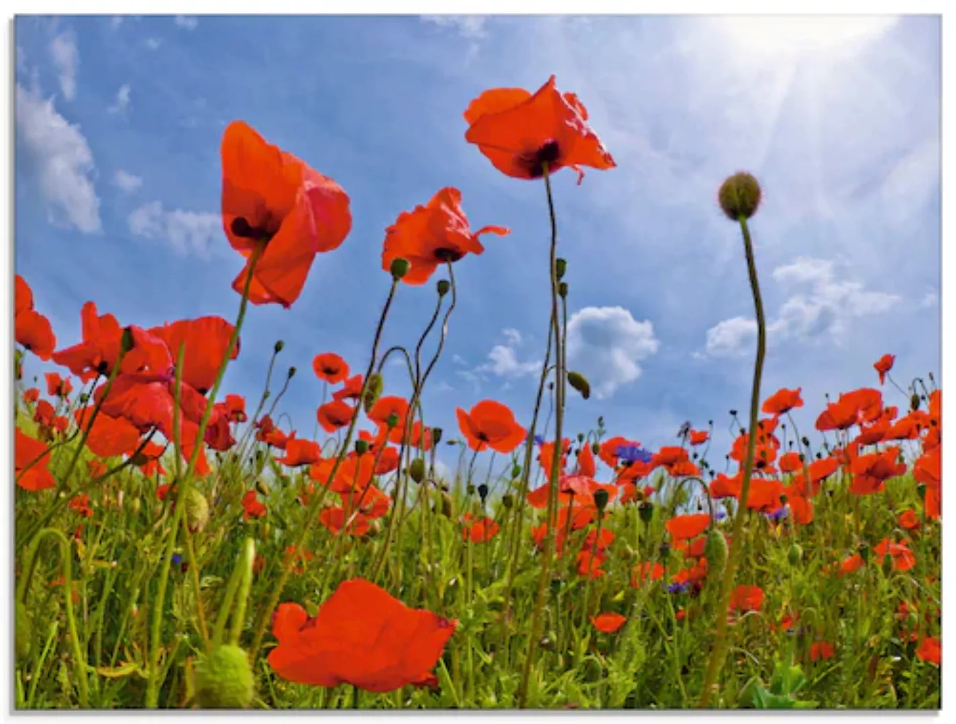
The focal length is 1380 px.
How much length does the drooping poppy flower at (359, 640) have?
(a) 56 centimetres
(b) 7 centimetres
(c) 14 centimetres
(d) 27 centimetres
(b)
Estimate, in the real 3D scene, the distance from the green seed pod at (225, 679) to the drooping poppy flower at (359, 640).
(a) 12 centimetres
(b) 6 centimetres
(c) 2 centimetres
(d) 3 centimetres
(b)
